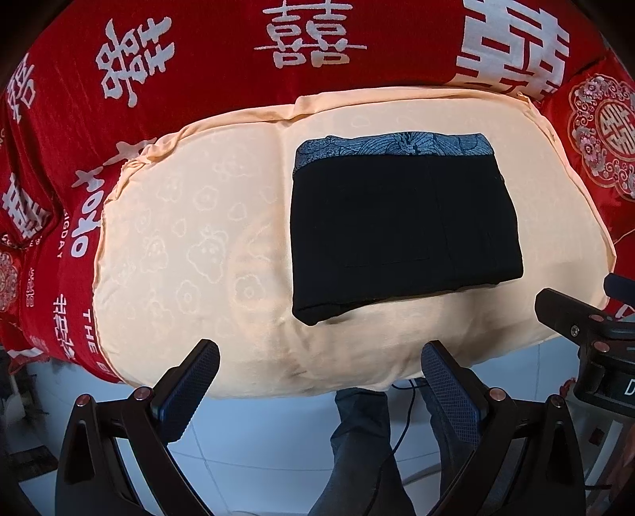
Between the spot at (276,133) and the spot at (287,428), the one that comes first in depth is the spot at (276,133).
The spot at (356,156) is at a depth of 0.250 meters.
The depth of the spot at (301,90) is 0.370 meters.
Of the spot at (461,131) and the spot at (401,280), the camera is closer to the spot at (401,280).
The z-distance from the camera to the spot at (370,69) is 0.327 meters.
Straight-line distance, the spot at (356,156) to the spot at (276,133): 0.240 meters.
